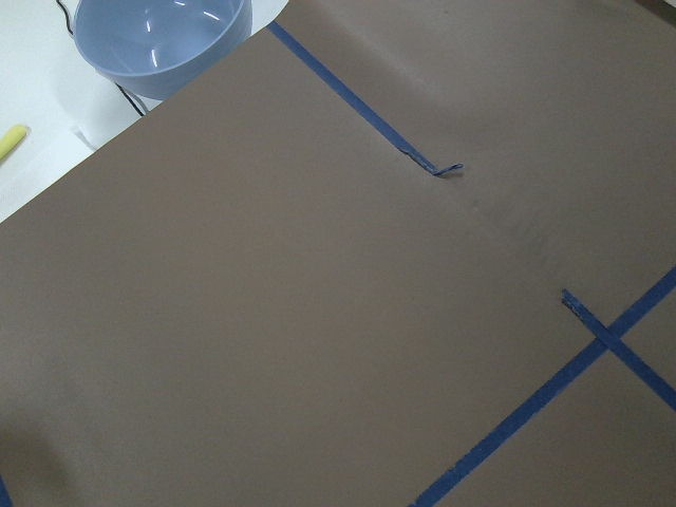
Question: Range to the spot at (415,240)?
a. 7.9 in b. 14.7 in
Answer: b

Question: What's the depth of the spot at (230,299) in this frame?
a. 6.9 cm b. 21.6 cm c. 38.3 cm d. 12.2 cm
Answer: c

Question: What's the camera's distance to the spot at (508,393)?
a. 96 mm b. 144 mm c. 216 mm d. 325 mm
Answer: d

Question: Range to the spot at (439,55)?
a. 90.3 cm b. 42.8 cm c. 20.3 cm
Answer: b

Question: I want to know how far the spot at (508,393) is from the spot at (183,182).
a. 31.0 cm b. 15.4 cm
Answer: a

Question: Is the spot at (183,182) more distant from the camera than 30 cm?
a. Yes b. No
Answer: a

